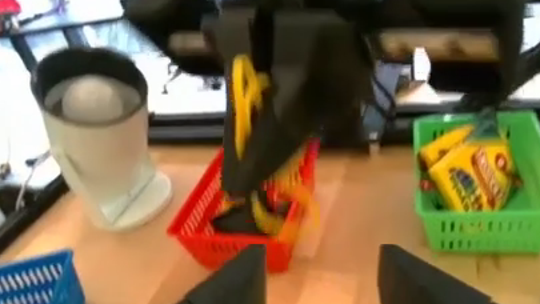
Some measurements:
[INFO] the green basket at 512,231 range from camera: 13.4 inches.
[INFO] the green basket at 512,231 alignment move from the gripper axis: 6.8 inches to the right, 3.6 inches down.
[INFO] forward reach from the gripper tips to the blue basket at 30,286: 10.1 inches.
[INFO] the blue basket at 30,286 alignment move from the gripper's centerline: 9.9 inches to the left, 6.7 inches down.
